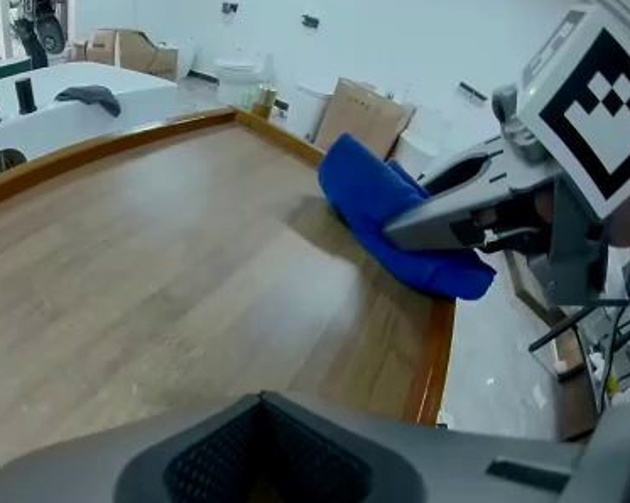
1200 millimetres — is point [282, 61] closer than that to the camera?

No.

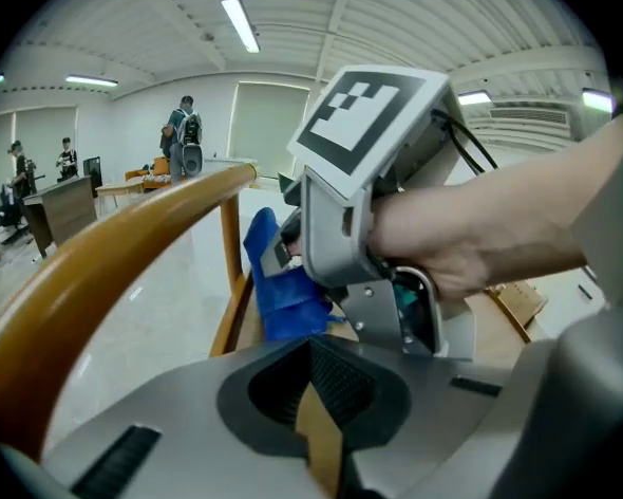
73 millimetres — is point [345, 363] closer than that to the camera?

Yes.

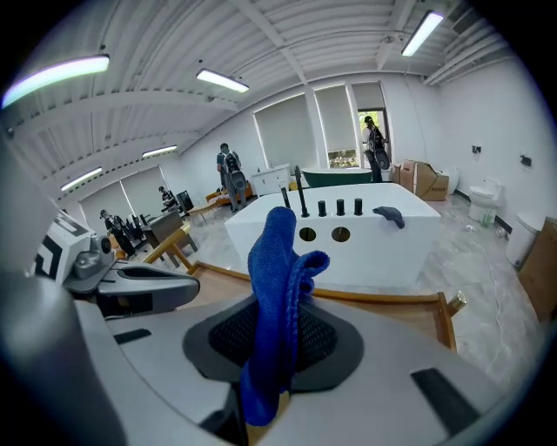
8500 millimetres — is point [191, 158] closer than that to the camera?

Yes.

